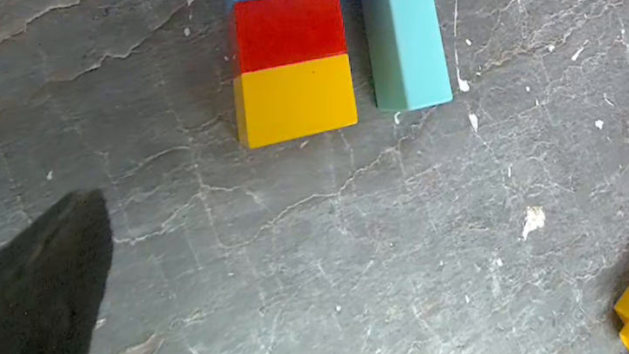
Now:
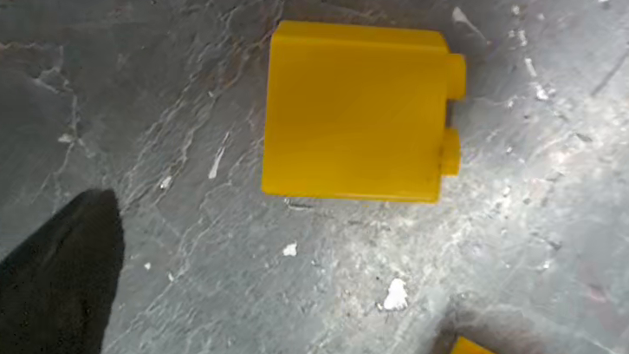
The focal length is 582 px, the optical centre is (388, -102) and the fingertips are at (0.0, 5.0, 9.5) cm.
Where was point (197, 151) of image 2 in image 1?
[570, 40]
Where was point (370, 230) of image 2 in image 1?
out of view
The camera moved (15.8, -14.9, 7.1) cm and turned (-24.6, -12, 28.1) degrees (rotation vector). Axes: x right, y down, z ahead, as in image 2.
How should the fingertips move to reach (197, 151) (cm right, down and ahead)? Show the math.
In image 1: (570, 40)
Lens distortion: small
Corrected for the turn = (570, 40) rotated by (24.6, 12, -28.1) degrees = (707, -352)
Disparity in x = 707 − 197 = 510 px
Pixels from centre = 707 − 388 = 319 px
Depth = (focal length × move right − pixels from centre × move ahead) / disparity = (582 × 15.8 − 319 × 7.1) / 510 = (9195.6 − 2264.9) / 510 = 6930.7 / 510 = 13.6 cm
Right of the camera ≈ -4.5 cm
Down from the camera ≈ 5.5 cm
Offset = (right, down, depth) − fingertips = (-4.5, 5.5, 13.6) − (0.0, 5.0, 9.5) = (-4.5, 0.5, 4.1) cm
Between the fingers? no
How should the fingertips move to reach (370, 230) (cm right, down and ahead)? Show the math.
In image 1: out of view, so can't triangulate
Depth by eye ≈ 13.9 cm
Right of the camera ≈ -0.4 cm
Down from the camera ≈ 7.4 cm
Offset = (right, down, depth) − fingertips = (-0.4, 7.4, 13.9) − (0.0, 5.0, 9.5) = (-0.4, 2.4, 4.4) cm
Between the fingers? no
